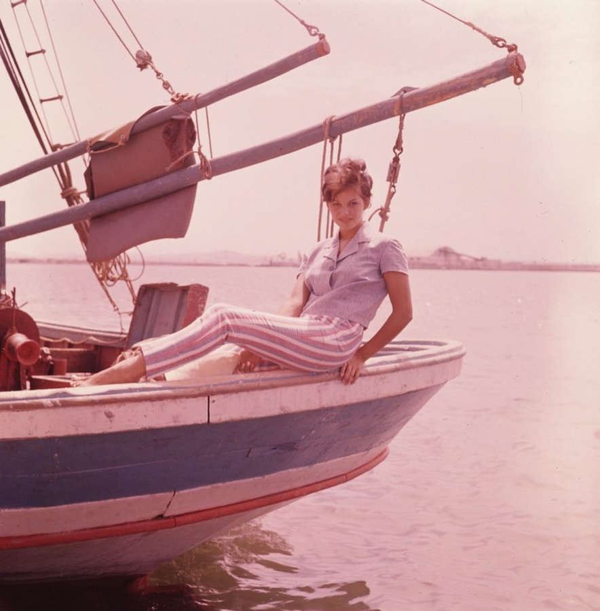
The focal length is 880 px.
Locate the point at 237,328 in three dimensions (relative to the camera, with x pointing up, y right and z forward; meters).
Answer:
(-0.12, -0.31, 4.32)

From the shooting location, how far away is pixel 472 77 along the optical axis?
5.25 m

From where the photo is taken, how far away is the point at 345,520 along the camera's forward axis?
814cm

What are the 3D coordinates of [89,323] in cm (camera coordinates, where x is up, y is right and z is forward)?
(-63, -734, 3061)

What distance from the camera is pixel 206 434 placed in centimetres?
438

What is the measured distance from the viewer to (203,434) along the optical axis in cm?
437

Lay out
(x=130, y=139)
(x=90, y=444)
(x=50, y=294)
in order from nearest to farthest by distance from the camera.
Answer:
(x=90, y=444)
(x=130, y=139)
(x=50, y=294)

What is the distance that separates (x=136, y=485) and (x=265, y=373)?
86cm

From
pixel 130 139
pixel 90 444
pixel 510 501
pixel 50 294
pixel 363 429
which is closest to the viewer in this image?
pixel 90 444

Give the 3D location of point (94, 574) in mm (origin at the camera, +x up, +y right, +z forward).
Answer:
(-1579, -1212, 5172)

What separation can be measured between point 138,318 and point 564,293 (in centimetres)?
7384

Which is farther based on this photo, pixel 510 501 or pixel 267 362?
pixel 510 501

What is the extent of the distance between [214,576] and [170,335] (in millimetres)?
2900

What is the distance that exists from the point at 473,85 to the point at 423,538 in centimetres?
421

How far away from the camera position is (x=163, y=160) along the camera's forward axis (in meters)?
6.28

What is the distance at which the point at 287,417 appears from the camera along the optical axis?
4598 mm

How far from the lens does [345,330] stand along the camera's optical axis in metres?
4.59

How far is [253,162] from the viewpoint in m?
6.10

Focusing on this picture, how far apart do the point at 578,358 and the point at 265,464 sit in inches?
751

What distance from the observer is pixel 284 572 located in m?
6.74

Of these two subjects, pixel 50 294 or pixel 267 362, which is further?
pixel 50 294

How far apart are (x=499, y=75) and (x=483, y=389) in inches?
475
